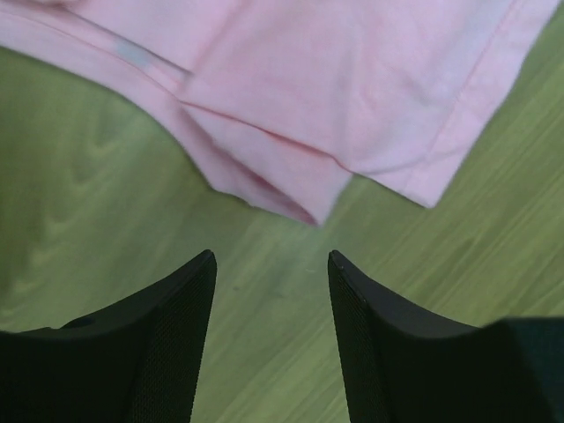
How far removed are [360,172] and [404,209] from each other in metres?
0.038

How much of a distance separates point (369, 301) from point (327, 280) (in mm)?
130

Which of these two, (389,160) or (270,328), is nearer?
(389,160)

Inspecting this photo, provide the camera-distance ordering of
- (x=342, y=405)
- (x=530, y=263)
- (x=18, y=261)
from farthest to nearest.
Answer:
(x=342, y=405)
(x=530, y=263)
(x=18, y=261)

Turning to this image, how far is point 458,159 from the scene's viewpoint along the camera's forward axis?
198 millimetres

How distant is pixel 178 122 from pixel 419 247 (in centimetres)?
16.0

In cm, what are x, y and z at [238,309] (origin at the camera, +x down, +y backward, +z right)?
(5.9, -21.8, -2.9)

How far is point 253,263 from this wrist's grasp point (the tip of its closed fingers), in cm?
6.1

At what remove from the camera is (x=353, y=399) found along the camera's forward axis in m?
0.100

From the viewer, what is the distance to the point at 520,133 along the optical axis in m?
0.198

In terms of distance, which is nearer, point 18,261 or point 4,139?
point 4,139

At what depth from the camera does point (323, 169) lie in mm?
192

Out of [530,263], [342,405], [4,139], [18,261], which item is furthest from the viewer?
[342,405]

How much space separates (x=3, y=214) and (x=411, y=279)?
0.240 metres

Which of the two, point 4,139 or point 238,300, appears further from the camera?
point 238,300

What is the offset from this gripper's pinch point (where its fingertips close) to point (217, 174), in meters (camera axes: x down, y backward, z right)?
(-0.039, -0.036, -0.030)

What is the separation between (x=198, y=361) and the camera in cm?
12.2

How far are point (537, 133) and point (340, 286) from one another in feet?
0.548

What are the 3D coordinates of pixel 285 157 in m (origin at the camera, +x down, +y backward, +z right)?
(-0.032, -0.186, 0.000)

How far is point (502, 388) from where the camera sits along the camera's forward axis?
3.7 cm

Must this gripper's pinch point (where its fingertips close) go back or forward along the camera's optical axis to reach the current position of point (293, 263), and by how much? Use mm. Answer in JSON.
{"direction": "forward", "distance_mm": 61}

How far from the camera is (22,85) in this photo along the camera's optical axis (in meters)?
0.162

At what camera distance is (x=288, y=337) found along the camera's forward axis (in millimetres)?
229

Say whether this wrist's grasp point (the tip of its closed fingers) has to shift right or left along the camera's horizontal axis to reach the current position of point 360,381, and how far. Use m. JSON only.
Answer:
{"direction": "right", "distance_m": 0.026}

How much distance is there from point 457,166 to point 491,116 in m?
0.032

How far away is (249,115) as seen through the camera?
17.7cm

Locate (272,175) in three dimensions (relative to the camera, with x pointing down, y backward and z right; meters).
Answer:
(-0.022, -0.188, -0.006)
